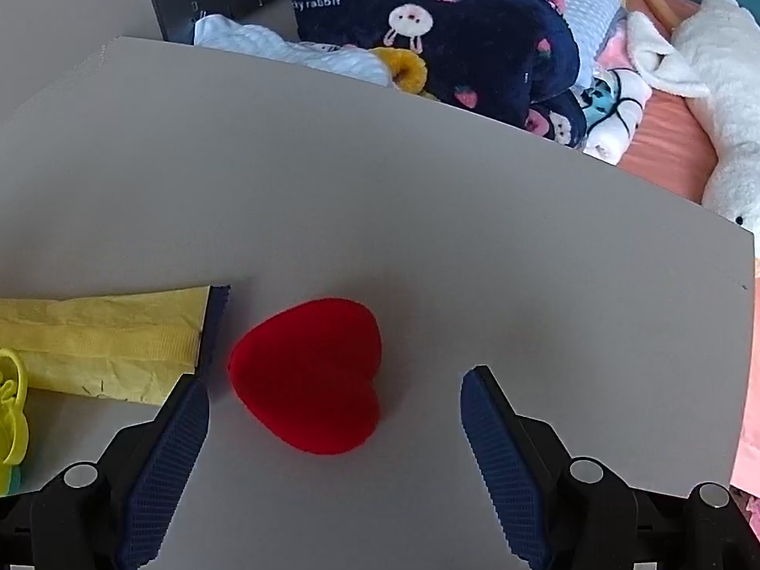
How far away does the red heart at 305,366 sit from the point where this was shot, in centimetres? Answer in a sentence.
Relative to the camera, the red heart at 305,366 sits at a depth of 13.2cm.
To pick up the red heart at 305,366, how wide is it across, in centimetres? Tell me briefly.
The estimated width of the red heart at 305,366 is 4.2cm.
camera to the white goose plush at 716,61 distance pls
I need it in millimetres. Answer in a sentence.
Seen from the camera, the white goose plush at 716,61 lies at a depth of 566mm.
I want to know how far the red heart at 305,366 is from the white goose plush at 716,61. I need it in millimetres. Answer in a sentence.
Measured point to point, the red heart at 305,366 and the white goose plush at 716,61 are 884mm apart.
